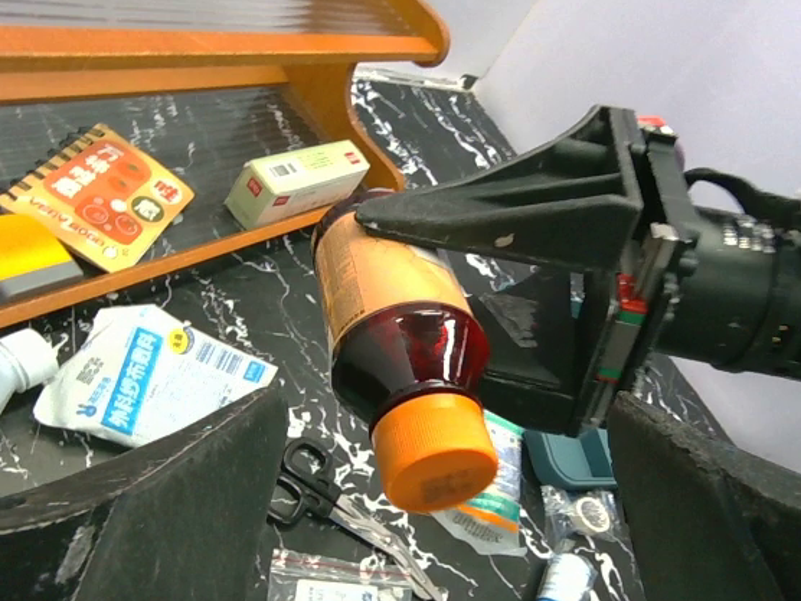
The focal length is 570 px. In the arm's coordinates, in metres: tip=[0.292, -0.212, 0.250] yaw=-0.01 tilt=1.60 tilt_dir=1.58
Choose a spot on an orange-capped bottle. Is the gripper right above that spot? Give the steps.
Orange-capped bottle: at (408, 342)
Going straight down, the gripper lands at: (443, 407)
Offset right in the image: about -0.018 m
Offset up in the image: about 0.005 m
Image right, in the arm's axes = (cos(yaw), sin(yaw)) = (cos(-0.01), sin(-0.01)) = (1.000, -0.010)
Image up, in the arm's axes = (-sin(yaw), cos(yaw)) = (0.010, 1.000)
Move = offset right * image right + offset up * image up = -0.018 * (1.000, -0.010) + 0.005 * (0.010, 1.000) = (-0.018, 0.005) m
Target = tip + move = (0.292, -0.212) + (-0.018, 0.005) = (0.274, -0.207) m
Length of the move = sqrt((-0.018)^2 + 0.005^2) = 0.019 m
Lined up (within 0.02 m)? 0.019 < 0.02, so yes
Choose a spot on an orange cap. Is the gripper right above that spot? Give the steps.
Orange cap: at (434, 446)
Going straight down, the gripper lands at: (443, 407)
Offset right in the image: about -0.011 m
Offset up in the image: about -0.022 m
Image right, in the arm's axes = (cos(yaw), sin(yaw)) = (cos(-0.01), sin(-0.01)) = (1.000, -0.010)
Image up, in the arm's axes = (-sin(yaw), cos(yaw)) = (0.010, 1.000)
Move = offset right * image right + offset up * image up = -0.011 * (1.000, -0.010) + (-0.022) * (0.010, 1.000) = (-0.011, -0.022) m
Target = tip + move = (0.292, -0.212) + (-0.011, -0.022) = (0.281, -0.234) m
Length of the move = sqrt((-0.011)^2 + (-0.022)^2) = 0.025 m
Lined up (within 0.02 m)? 0.025 >= 0.02, so no
